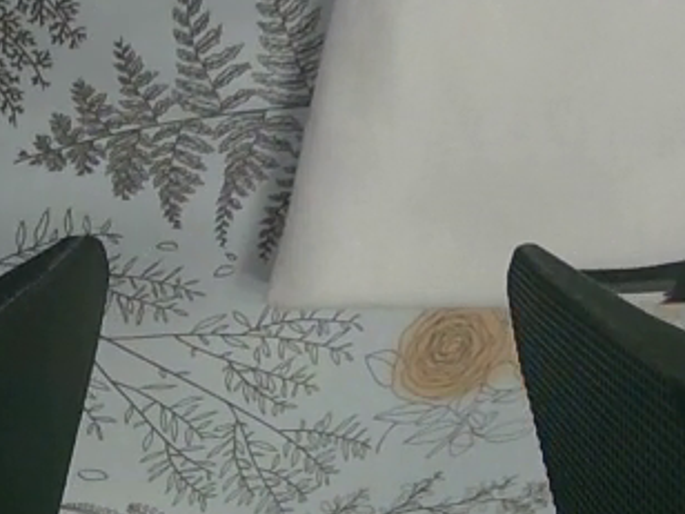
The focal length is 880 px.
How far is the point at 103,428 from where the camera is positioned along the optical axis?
22.8 cm

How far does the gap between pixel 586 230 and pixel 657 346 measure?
0.14m

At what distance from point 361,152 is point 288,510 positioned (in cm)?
12.4

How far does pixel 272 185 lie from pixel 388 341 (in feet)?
0.21

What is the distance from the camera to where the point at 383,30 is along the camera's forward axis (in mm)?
189

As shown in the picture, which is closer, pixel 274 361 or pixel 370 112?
pixel 370 112

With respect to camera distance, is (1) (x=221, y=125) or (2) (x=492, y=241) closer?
(1) (x=221, y=125)

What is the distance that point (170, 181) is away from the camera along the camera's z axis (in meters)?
0.20

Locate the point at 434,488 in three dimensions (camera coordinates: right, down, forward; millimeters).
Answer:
(30, 74, 294)

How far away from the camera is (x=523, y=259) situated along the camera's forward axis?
14.0 centimetres

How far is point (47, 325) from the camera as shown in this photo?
0.397 feet

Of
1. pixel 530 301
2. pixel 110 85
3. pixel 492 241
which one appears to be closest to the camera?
pixel 530 301

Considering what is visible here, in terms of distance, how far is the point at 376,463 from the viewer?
27.7 cm

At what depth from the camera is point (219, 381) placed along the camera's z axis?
23.4 cm

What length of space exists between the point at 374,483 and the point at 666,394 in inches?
8.07

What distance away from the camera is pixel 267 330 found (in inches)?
9.10

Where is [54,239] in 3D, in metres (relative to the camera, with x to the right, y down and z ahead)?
(-0.064, -0.004, 0.193)

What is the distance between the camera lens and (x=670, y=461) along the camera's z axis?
0.09 metres

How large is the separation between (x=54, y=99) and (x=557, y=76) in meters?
0.12

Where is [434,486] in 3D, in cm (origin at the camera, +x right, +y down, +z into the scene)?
(3.0, 7.3, 29.3)

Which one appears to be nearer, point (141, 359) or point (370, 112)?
point (370, 112)

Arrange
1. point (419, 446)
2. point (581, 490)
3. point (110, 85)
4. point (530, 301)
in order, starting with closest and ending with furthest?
point (581, 490) → point (530, 301) → point (110, 85) → point (419, 446)

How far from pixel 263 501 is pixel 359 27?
0.484 feet
